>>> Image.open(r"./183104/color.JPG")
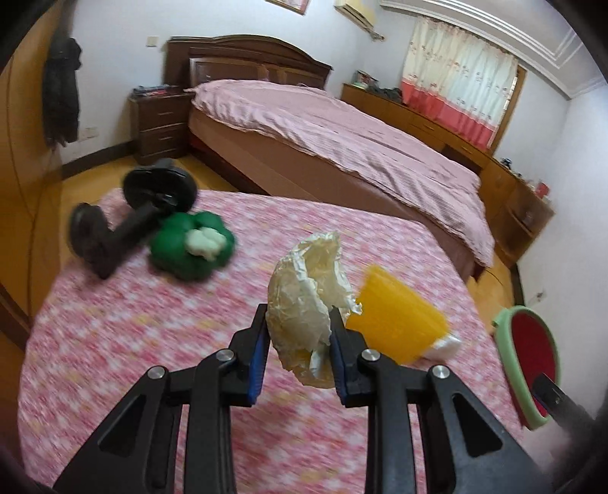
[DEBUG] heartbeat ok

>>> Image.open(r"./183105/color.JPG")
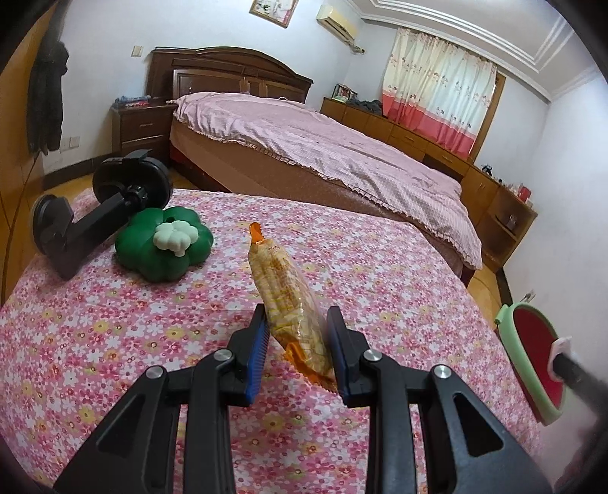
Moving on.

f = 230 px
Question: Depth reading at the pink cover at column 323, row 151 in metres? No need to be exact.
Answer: 0.94

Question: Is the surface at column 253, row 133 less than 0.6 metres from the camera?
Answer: Nope.

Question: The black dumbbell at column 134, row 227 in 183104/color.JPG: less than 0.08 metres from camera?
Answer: Nope.

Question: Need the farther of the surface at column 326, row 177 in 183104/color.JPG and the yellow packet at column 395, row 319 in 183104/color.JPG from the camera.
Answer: surface at column 326, row 177 in 183104/color.JPG

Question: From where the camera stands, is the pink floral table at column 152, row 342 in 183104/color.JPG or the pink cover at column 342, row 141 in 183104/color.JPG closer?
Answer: pink floral table

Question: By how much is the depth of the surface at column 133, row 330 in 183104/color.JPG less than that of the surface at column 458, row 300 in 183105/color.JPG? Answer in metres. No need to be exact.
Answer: 0.10

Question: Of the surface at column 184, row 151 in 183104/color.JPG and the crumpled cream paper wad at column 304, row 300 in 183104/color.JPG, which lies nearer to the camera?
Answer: crumpled cream paper wad at column 304, row 300 in 183104/color.JPG

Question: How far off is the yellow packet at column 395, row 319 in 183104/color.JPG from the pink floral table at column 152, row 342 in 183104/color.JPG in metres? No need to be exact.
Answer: 0.20

